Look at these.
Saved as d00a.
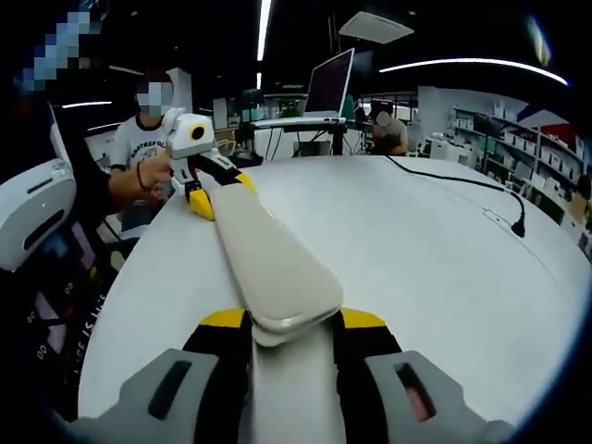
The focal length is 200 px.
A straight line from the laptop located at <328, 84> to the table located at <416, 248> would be 645 mm long.
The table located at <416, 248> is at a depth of 176 mm.
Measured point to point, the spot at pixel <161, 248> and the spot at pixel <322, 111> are 641 mm apart.
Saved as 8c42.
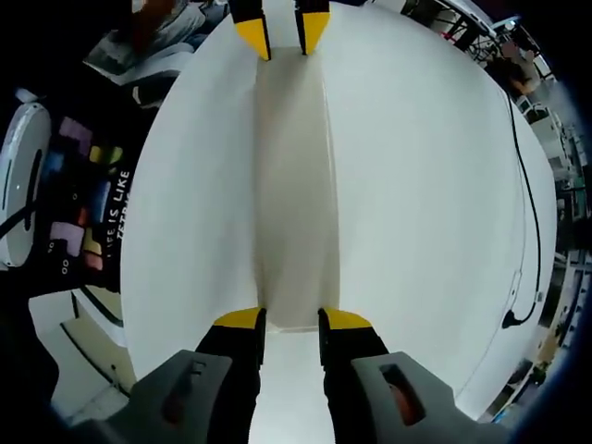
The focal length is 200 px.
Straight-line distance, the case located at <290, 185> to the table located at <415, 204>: 116 mm.
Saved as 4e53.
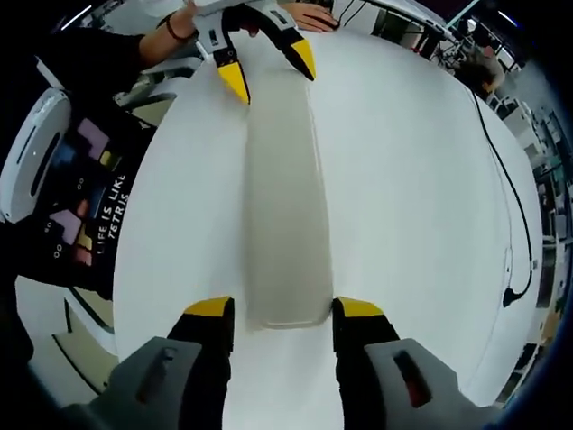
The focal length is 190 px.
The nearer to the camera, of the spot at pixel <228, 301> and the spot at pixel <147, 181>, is the spot at pixel <228, 301>.
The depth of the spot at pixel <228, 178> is 162 mm.
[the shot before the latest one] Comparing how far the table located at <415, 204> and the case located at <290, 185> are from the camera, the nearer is the case.
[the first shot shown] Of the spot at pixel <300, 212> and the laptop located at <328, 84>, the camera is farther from the laptop located at <328, 84>.
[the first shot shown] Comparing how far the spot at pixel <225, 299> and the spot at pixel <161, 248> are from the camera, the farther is the spot at pixel <161, 248>.
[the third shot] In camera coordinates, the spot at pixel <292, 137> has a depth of 135 mm.
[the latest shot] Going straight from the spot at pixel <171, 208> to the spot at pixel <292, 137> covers 125 mm.
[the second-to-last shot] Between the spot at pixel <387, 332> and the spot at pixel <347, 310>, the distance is 54 mm.
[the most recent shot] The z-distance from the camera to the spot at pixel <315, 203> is 122 mm.
